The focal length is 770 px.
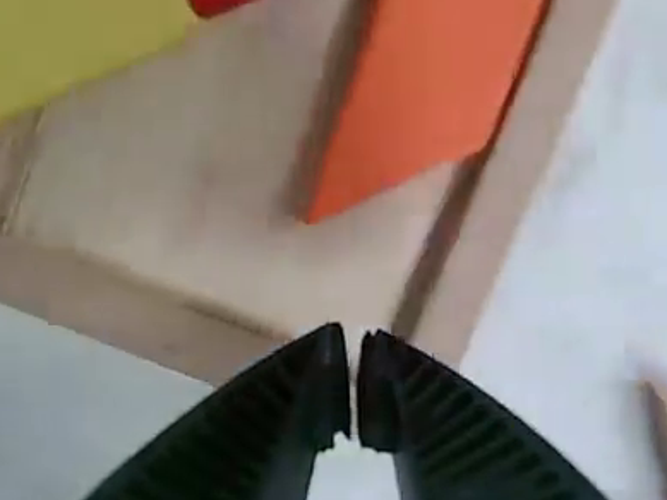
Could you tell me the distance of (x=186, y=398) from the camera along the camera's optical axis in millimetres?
156

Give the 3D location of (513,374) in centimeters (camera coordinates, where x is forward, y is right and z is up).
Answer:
(15.0, 3.5, -2.4)

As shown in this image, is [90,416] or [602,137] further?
[90,416]

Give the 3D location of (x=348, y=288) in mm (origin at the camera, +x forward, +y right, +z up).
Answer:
(148, 3, -7)

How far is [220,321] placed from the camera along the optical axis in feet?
0.49

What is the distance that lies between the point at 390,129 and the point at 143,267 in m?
0.05

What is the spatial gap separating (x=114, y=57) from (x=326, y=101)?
0.122ft

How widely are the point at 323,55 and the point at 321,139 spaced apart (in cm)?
1.5

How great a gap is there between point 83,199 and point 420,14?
0.07 meters

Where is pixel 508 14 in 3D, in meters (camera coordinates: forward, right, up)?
(0.129, 0.030, 0.040)

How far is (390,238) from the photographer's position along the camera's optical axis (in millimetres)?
145

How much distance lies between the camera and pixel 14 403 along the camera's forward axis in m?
0.16

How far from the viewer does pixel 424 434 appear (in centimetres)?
10.4

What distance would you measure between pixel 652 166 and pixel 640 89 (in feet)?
0.05

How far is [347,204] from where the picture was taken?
14.0cm

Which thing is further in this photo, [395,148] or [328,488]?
[328,488]

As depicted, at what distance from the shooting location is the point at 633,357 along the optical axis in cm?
14.7

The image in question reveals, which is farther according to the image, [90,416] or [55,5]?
[90,416]

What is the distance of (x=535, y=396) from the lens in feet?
0.49

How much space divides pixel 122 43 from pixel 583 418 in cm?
11.1

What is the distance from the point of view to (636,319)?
14.6cm
